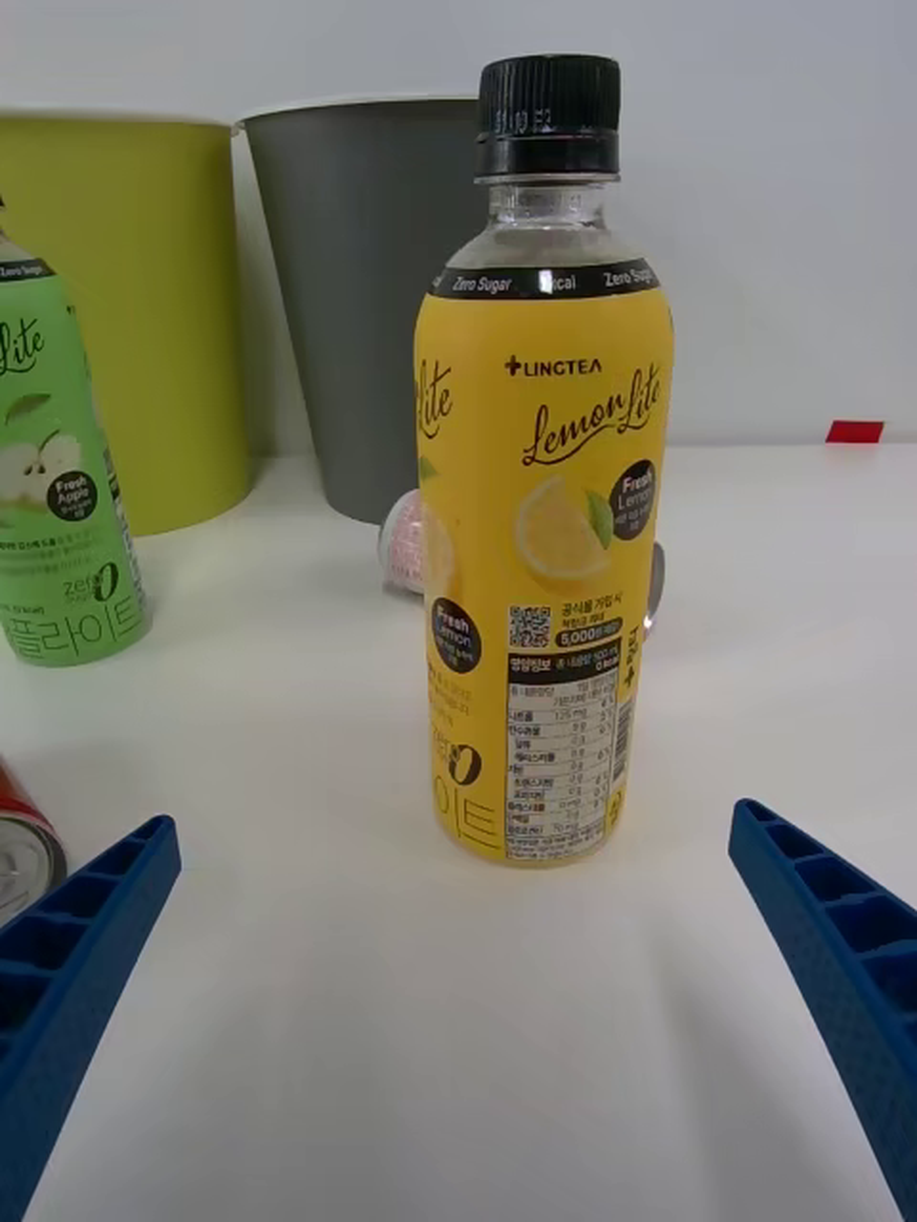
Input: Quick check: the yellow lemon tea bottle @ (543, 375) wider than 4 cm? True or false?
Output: true
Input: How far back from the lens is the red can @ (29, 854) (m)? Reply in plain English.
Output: Seen from the camera, the red can @ (29, 854) lies at a depth of 0.212 m.
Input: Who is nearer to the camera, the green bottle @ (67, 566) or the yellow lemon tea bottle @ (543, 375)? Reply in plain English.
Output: Looking at the green bottle @ (67, 566) and the yellow lemon tea bottle @ (543, 375), what sits nearer the lens is the yellow lemon tea bottle.
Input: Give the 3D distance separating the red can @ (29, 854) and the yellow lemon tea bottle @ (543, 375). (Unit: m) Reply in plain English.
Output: Going straight from the red can @ (29, 854) to the yellow lemon tea bottle @ (543, 375) covers 0.191 m.
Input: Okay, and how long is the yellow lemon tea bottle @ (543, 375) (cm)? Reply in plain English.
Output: The actual length of the yellow lemon tea bottle @ (543, 375) is close to 20.5 cm.
